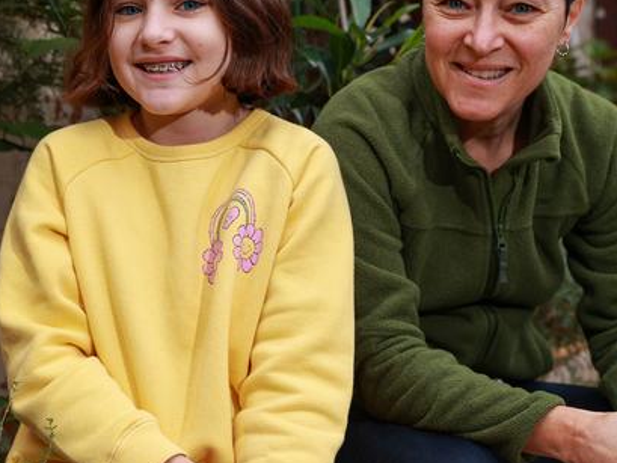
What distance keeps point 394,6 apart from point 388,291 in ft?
4.18

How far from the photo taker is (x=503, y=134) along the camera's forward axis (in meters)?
1.50

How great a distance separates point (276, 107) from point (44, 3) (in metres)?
0.43

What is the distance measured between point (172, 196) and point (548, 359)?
0.71 meters

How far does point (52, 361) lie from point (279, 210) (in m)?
0.31

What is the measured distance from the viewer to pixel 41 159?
1273 millimetres

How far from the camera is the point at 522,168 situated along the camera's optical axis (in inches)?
57.6

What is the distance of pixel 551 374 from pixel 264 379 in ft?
3.55

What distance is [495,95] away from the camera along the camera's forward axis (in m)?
1.40

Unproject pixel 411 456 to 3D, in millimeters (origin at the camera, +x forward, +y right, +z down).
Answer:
(1313, 123, 270)

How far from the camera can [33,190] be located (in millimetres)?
1251

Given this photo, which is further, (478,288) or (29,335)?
(478,288)

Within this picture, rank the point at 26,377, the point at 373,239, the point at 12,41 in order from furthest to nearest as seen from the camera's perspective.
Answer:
the point at 12,41 > the point at 373,239 > the point at 26,377

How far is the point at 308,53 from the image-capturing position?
1884mm

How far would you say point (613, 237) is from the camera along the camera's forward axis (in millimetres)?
1539

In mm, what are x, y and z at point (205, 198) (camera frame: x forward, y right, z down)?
(1275, -121, -39)

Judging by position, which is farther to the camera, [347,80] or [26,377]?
[347,80]

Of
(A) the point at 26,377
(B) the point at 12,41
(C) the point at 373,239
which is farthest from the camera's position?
(B) the point at 12,41

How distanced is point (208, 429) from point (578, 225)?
66 cm

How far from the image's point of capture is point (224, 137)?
131 cm

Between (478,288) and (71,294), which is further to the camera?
(478,288)

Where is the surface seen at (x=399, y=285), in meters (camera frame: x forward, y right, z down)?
(1.38, 0.11, 0.07)

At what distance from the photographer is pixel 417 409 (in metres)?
1.34
